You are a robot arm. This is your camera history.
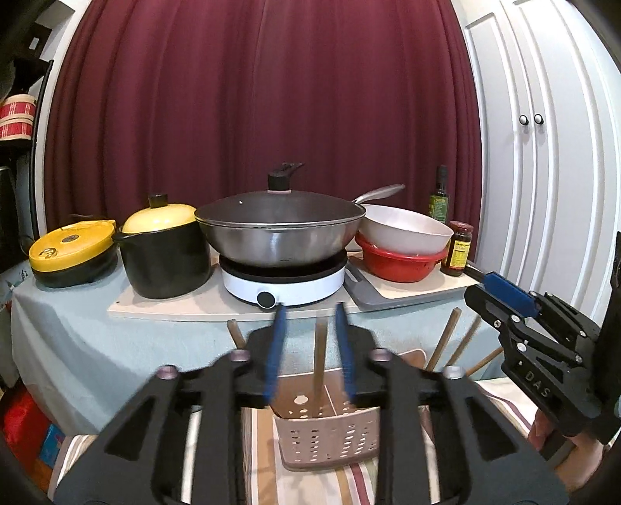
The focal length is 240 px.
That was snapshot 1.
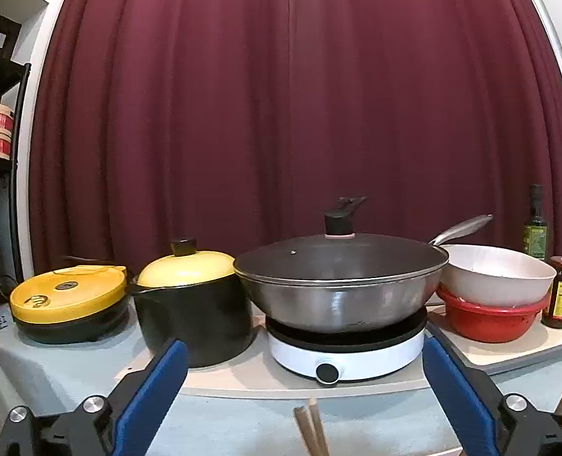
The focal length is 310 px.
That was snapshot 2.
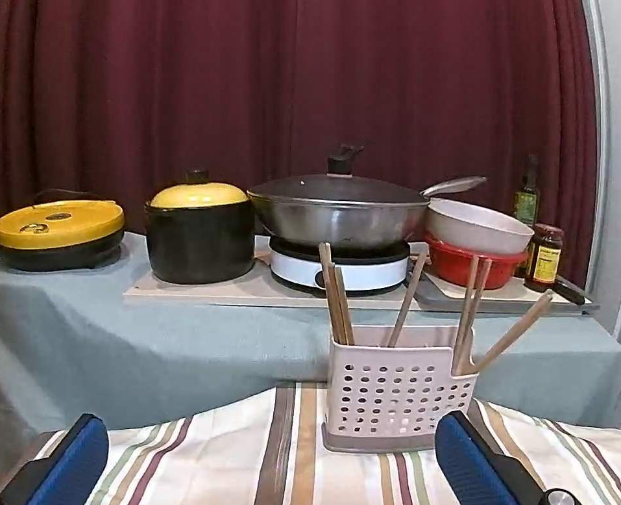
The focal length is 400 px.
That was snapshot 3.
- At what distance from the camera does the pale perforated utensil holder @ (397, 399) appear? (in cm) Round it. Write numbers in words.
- forty-three centimetres
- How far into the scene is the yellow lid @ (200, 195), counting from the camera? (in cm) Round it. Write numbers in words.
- sixty-eight centimetres
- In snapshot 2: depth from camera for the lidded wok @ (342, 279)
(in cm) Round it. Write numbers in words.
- thirty-two centimetres
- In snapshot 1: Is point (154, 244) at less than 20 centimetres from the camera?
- no
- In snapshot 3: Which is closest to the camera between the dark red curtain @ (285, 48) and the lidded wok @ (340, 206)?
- the lidded wok
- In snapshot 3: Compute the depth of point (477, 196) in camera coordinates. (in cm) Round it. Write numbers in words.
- one hundred six centimetres
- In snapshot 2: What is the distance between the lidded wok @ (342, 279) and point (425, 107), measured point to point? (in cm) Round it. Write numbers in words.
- sixty-six centimetres
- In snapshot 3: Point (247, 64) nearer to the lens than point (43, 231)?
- no
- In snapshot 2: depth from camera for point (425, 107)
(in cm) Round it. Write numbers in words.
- seventy-three centimetres
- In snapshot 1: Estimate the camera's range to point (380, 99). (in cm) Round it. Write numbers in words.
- seventy-one centimetres
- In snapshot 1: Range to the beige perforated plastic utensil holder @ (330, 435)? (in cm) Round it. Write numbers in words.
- nineteen centimetres
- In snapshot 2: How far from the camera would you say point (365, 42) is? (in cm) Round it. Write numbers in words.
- seventy-three centimetres
